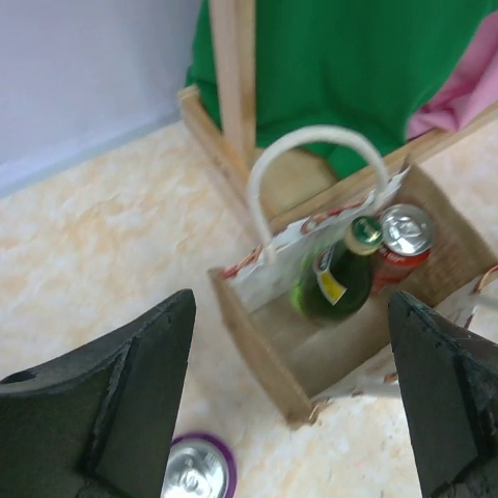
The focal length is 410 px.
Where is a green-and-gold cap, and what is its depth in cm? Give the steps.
Position in the image: (363, 238)
Opposite edges: (363, 216), (363, 254)
Apparent size = 254 - 216 = 38 px
Physical size ~ 2.9 cm
Distance from the camera = focal length * physical size / apparent size = 410 * 2.9 / 38 = 31.3 cm
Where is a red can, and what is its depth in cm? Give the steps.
Position in the image: (407, 227)
Opposite edges: (399, 281), (410, 204)
Apparent size = sqrt((410 - 399)**2 + (281 - 204)**2) = 78 px
Physical size ~ 8.1 cm
Distance from the camera = focal length * physical size / apparent size = 410 * 8.1 / 78 = 42.6 cm
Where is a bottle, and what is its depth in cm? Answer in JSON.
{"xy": [331, 289], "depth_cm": 36.2}
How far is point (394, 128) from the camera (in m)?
0.48
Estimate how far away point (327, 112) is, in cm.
53.3
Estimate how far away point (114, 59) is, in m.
0.48
